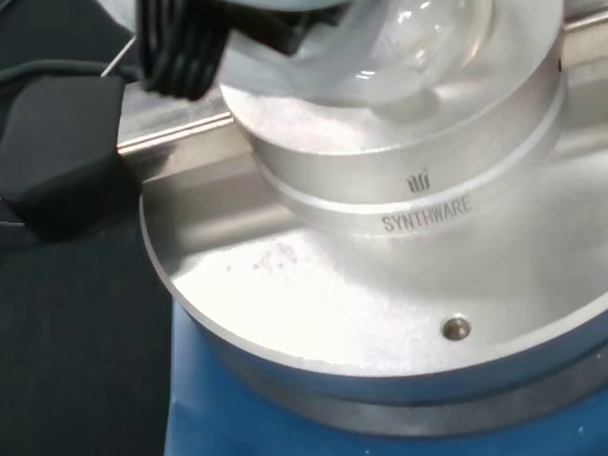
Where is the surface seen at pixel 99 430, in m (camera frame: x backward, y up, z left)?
(-0.276, -0.070, 0.070)

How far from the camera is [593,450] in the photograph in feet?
0.536

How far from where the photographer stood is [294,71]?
13.8 centimetres

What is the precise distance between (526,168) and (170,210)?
87mm

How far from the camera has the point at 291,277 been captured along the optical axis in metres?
0.174

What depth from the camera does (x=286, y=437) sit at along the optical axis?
0.188 metres

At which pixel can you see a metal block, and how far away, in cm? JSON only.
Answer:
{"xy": [421, 133], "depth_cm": 15.4}

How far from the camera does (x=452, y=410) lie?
167 mm

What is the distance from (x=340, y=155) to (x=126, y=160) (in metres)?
0.056

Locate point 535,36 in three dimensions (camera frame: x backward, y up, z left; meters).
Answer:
(-0.159, 0.039, -0.047)

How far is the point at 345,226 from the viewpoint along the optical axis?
175 mm

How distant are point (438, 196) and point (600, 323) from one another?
4.0 centimetres

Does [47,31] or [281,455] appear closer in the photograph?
[281,455]

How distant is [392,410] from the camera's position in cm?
17.0

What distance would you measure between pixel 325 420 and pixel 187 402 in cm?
4.2

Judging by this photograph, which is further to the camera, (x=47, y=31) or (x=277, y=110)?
(x=47, y=31)

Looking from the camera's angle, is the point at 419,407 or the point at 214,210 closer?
the point at 419,407

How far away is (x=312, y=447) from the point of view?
0.185 metres
